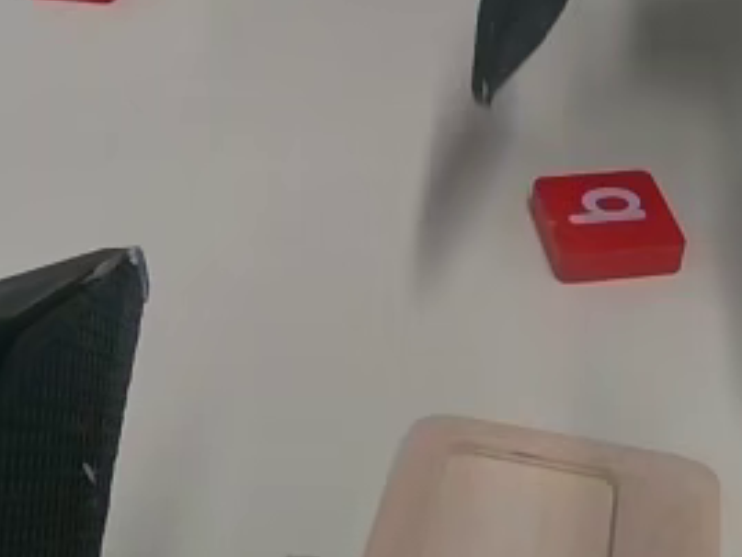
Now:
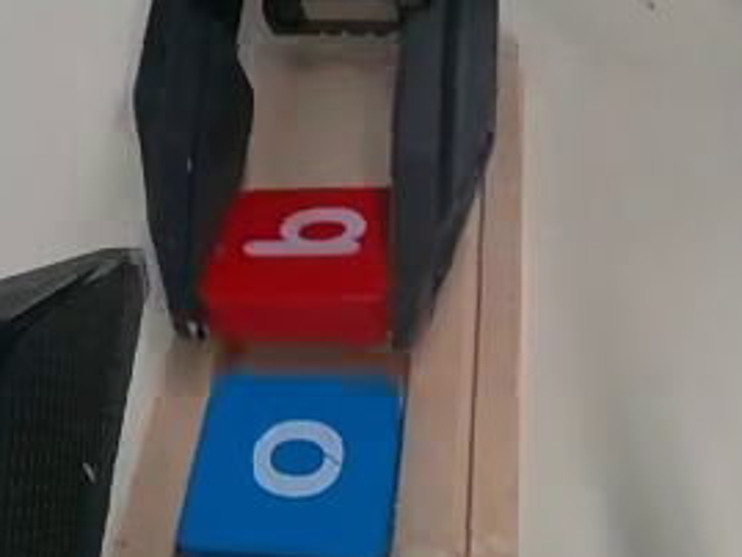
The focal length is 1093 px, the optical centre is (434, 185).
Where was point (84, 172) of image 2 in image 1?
[212, 451]
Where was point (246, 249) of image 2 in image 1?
moved
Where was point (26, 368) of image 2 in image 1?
on the gripper
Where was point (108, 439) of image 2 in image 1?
on the gripper
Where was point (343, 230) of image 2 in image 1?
moved
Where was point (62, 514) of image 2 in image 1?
on the gripper
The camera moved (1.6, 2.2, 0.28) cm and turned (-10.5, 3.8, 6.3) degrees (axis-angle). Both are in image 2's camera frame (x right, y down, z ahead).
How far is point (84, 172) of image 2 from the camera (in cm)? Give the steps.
Same point in image 1: (212, 451)
Lens distortion: small
With the camera's turn undone = (212, 451) rotated by (10.5, -3.8, -6.3) degrees = (162, 275)
Disparity in y = 275 - 172 = 103 px
Pixels from centre = 275 - 185 = 90 px
Depth = (focal length * move down - pixels from centre * move ahead) / disparity = (1093 * 2.2 - 90 * 0.28) / 103 = (2404.6 - 25.2) / 103 = 2379.4 / 103 = 23.1 cm
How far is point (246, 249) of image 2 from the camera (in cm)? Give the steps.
Same point in image 1: it moved, so can't triangulate
Depth: about 18.1 cm
